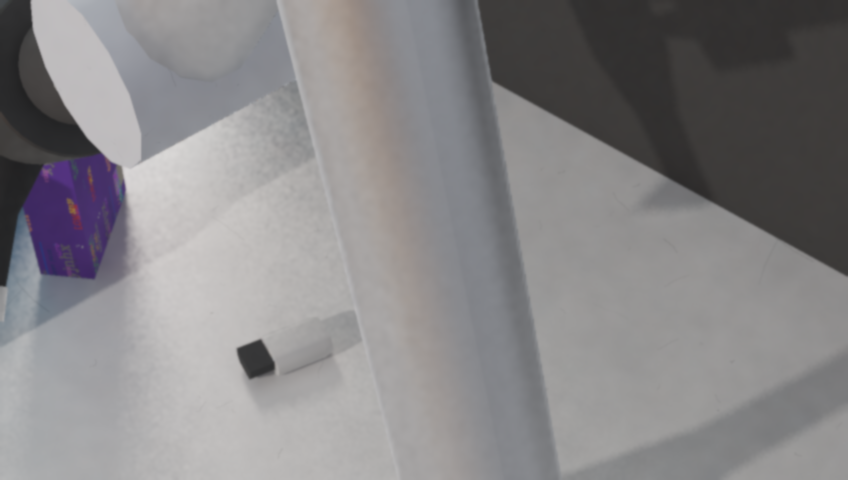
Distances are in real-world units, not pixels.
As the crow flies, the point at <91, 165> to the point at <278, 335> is 6.7 inches.
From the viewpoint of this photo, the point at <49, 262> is 44.9 inches away.
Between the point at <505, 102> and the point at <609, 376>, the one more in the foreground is the point at <609, 376>.
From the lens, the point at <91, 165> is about 44.0 inches away.
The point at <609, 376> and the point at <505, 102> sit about 10.5 inches from each other.
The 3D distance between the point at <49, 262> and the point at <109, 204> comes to 2.3 inches.
